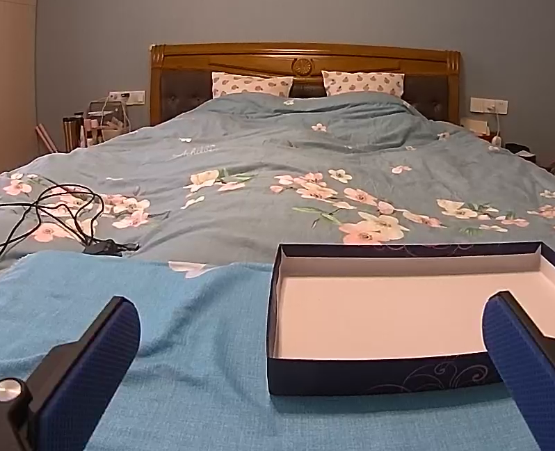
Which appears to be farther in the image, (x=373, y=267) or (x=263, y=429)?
(x=373, y=267)

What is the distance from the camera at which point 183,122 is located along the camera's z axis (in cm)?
178.4

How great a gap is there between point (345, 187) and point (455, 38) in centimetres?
179.3

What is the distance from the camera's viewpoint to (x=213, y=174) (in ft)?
3.33

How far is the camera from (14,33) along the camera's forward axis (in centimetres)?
218.3

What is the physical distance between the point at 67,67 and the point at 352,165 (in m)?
2.23

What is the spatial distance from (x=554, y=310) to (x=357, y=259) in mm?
208

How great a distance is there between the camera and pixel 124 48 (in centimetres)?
240.0

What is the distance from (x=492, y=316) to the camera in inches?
4.05

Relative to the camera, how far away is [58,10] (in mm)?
2347

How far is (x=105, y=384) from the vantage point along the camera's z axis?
0.09 meters

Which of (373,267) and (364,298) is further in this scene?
(373,267)

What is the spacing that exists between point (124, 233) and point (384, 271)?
1.788ft

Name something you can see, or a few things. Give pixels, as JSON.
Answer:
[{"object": "bed", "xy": [306, 175]}, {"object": "black cable", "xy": [21, 227]}]

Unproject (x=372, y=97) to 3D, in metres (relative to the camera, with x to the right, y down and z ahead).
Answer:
(0.472, -0.635, 2.038)

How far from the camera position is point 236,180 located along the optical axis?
0.93 metres

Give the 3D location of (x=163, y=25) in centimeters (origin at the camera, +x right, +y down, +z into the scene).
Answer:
(-71.6, -118.9, 233.2)

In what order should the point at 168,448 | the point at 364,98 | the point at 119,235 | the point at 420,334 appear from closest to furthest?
1. the point at 168,448
2. the point at 420,334
3. the point at 119,235
4. the point at 364,98
